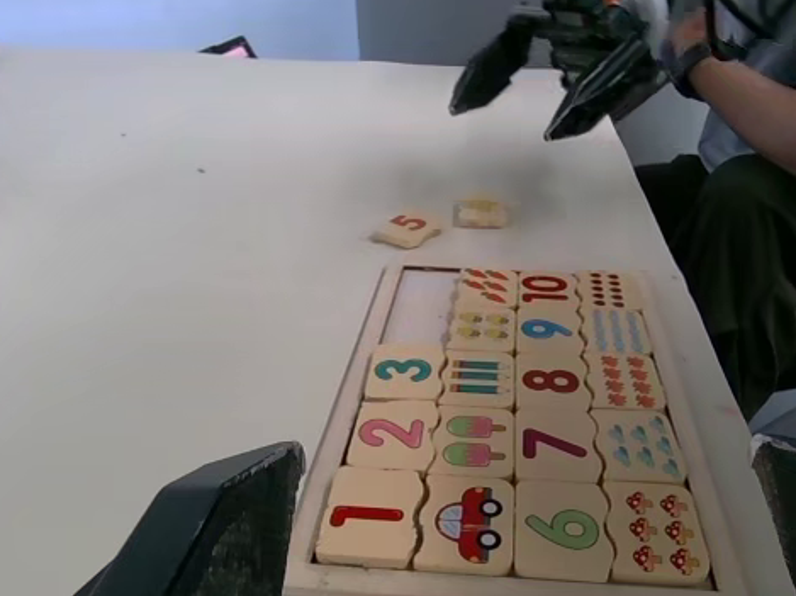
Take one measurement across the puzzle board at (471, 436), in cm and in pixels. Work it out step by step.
Actual size ≈ 13.1 cm
Endpoints: (325, 430), (701, 447)
Apparent size = √((701 − 325)² + (447 − 430)²) = 376 px
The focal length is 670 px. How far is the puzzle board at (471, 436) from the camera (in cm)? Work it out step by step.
Distance = focal length × actual size / apparent size = 670 × 13.1 / 376 = 23.3 cm
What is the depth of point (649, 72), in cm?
38.2
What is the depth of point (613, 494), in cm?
20.9
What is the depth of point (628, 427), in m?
0.236
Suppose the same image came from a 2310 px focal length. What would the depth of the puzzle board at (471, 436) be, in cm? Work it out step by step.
Distance = focal length × actual size / apparent size = 2310 × 13.1 / 376 = 80.5 cm
